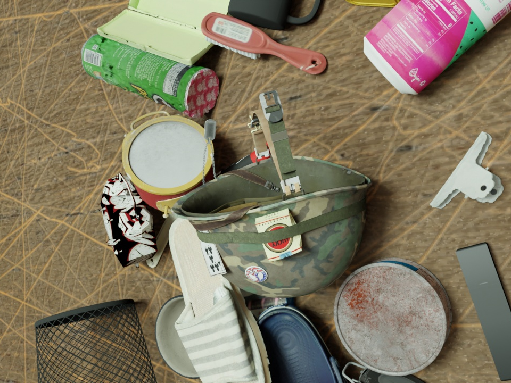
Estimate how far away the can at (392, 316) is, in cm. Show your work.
Opposite edges: (333, 316), (451, 316)
True span across the view ~ 14.0 cm
Span in the image = 451 - 333 = 118 px
Focal length ~ 490 px
Distance = focal length * true span / span in the image = 490 * 14.0 / 118 = 58.1 cm
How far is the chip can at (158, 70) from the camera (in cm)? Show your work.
Opposite edges: (81, 56), (217, 97)
True span across the view ~ 21.2 cm
Span in the image = sqrt((217 - 81)**2 + (97 - 56)**2) = 142 px
Distance = focal length * true span / span in the image = 490 * 21.2 / 142 = 73.2 cm
